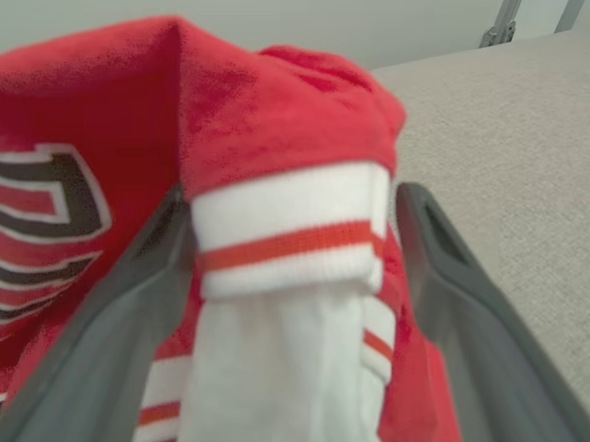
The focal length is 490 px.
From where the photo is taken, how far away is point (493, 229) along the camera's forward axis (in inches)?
13.13

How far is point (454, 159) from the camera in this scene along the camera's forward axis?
38.8cm

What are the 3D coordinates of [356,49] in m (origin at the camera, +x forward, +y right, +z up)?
(0.905, 0.118, 0.329)

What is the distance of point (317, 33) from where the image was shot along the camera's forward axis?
0.821m

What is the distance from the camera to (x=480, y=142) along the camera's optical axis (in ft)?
1.346

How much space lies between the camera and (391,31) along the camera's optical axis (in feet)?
3.071

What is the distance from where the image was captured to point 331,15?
812 millimetres

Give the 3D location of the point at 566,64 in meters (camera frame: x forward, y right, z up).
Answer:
(0.566, 0.330, 0.190)

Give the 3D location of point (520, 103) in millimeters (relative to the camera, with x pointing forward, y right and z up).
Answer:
(471, 224, 117)

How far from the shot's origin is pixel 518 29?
3.740ft

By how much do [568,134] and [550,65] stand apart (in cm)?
17.0

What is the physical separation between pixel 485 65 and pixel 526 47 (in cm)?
11.4

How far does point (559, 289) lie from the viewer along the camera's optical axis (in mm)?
302

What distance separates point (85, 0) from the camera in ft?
1.850
